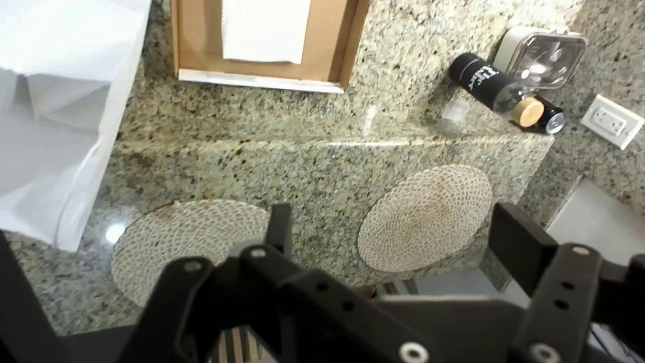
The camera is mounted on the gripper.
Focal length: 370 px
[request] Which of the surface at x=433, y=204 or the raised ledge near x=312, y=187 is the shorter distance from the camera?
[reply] raised ledge near x=312, y=187
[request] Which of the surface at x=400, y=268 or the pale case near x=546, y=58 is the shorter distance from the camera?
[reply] pale case near x=546, y=58
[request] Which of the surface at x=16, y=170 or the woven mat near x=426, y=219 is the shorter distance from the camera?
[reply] surface at x=16, y=170
